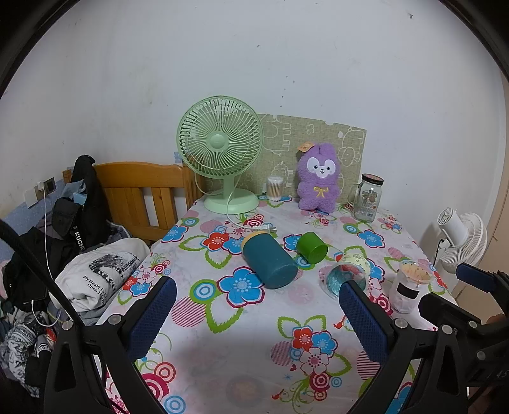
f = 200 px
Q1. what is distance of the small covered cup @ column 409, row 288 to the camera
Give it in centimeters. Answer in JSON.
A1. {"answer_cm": 23.5}

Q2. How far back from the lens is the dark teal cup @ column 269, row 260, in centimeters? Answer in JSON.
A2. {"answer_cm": 31.6}

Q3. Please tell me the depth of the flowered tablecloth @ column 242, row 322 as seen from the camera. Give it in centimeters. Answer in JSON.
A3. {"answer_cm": 26.4}

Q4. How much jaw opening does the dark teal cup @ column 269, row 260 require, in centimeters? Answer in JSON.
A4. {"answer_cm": 6.5}

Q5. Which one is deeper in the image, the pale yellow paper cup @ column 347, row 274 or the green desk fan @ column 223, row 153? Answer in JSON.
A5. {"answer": "green desk fan"}

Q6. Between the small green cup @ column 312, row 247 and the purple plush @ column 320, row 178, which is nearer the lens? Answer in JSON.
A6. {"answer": "small green cup"}

